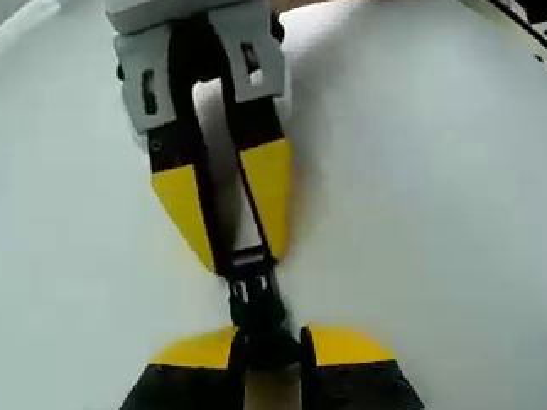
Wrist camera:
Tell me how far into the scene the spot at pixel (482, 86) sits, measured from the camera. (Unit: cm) about 20.5 cm
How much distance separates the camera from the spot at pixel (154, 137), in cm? about 15.8 cm
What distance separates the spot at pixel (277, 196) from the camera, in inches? about 6.1 in
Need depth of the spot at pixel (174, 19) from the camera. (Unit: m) about 0.163 m
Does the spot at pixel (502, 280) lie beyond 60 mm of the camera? yes
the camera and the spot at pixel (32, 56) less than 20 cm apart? no
